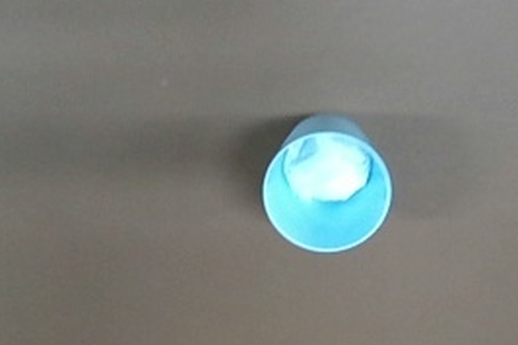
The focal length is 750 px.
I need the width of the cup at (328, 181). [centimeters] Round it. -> 8 cm
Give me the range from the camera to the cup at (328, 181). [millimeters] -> 507 mm
